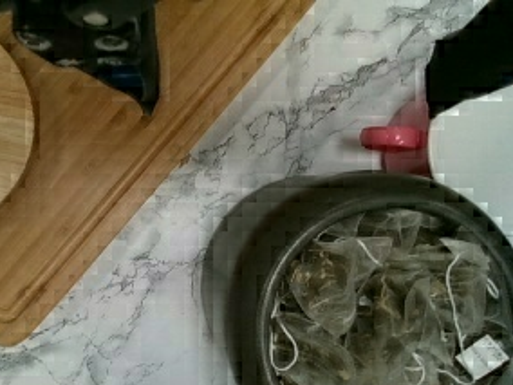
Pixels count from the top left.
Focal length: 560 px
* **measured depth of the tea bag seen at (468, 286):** 273mm.
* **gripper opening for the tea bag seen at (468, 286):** 15mm.
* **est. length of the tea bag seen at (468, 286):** 34mm.
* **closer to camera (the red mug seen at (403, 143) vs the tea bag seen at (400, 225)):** The tea bag.
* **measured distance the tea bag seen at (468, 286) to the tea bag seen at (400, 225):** 46mm.
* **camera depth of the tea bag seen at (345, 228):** 270mm.
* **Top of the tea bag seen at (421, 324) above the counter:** 147mm.
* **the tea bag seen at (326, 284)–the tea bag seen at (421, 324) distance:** 50mm.
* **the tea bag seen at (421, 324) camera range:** 269mm.
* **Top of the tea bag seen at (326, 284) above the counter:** 150mm.
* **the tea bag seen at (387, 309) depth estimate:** 266mm.
